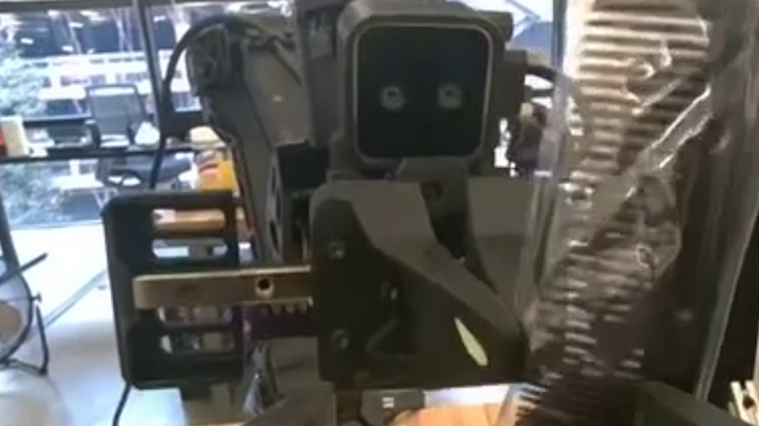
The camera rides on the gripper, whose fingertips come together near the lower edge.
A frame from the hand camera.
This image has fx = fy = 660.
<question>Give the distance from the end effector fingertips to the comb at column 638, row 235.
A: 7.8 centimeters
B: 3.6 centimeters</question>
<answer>B</answer>
